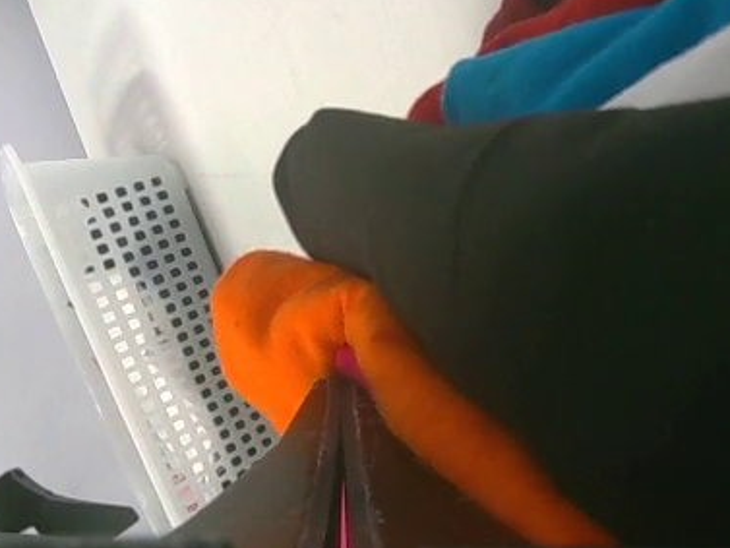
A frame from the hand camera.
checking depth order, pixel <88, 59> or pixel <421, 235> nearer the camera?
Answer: pixel <421, 235>
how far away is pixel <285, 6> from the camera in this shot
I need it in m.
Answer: 0.32
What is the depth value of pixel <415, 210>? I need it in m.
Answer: 0.12
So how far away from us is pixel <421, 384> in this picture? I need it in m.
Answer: 0.11
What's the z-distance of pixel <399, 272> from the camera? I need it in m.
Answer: 0.12
